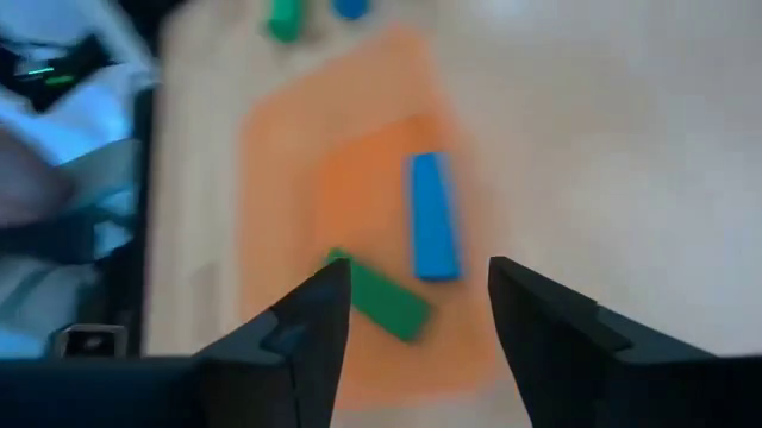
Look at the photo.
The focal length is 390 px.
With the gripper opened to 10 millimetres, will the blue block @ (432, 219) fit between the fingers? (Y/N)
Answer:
N
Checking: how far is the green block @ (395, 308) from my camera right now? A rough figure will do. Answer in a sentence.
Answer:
It's 223 millimetres away.
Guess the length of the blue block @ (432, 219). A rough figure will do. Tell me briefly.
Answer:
around 76 millimetres
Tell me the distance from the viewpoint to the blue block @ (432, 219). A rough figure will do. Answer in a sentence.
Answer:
I'd estimate 221 millimetres.
